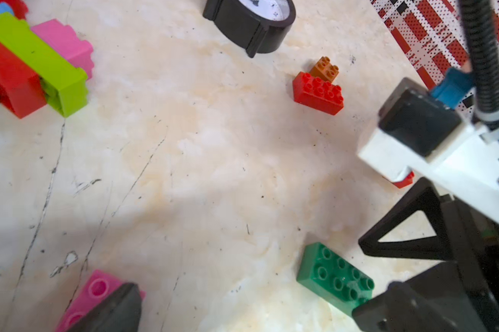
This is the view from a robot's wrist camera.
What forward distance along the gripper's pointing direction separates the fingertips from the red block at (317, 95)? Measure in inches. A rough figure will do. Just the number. 10
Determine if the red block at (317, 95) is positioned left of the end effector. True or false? False
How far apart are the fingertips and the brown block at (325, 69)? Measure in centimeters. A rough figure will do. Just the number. 31
